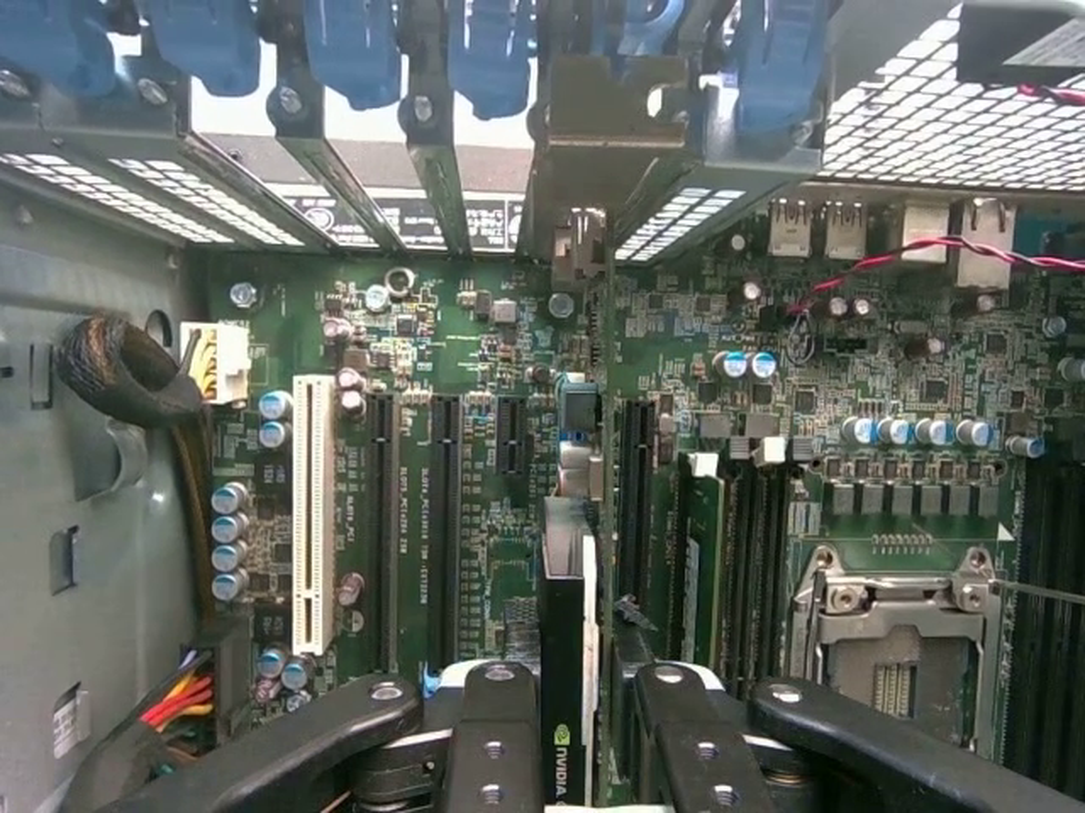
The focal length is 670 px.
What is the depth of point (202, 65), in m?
0.093
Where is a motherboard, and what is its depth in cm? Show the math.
Position in the image: (811, 456)
Edges: (214, 452), (1023, 489)
Apparent size = sqrt((1023 - 214)^2 + (489 - 452)^2) = 810 px
Physical size: about 27.3 cm
Depth = focal length * physical size / apparent size = 670 * 27.3 / 810 = 22.6 cm
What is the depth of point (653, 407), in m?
0.216
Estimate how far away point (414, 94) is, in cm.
10.1
